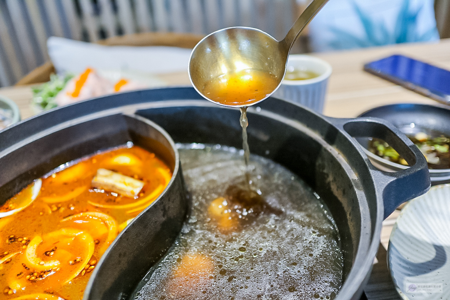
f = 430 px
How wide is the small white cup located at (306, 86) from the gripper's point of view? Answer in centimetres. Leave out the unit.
6.7
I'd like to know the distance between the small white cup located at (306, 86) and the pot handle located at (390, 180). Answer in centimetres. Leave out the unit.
22.9
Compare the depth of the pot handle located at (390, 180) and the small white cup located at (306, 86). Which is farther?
small white cup
